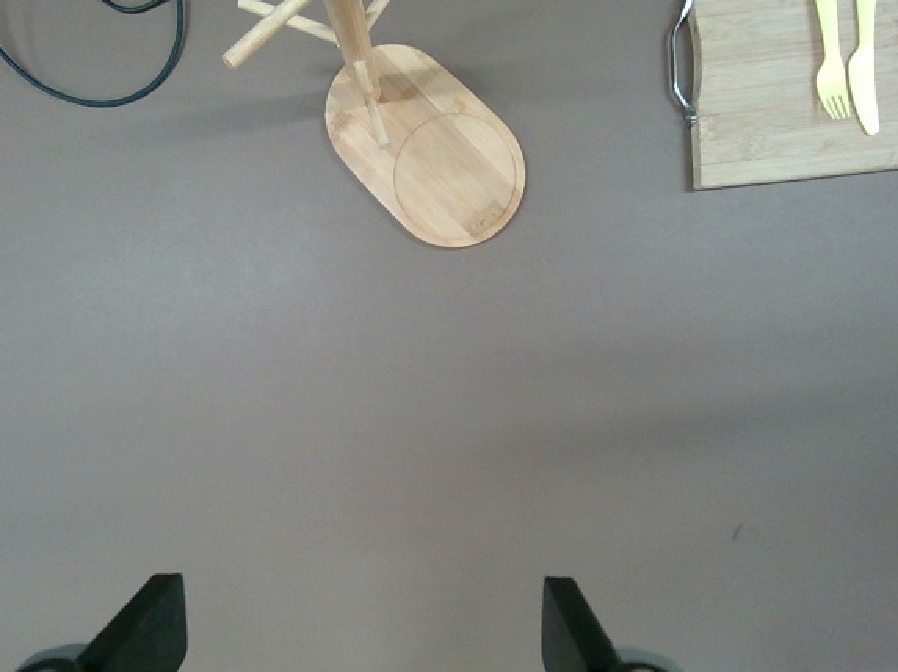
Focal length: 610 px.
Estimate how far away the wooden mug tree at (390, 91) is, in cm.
57.7
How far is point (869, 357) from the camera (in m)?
0.616
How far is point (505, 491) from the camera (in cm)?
64.6
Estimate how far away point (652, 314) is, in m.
0.616
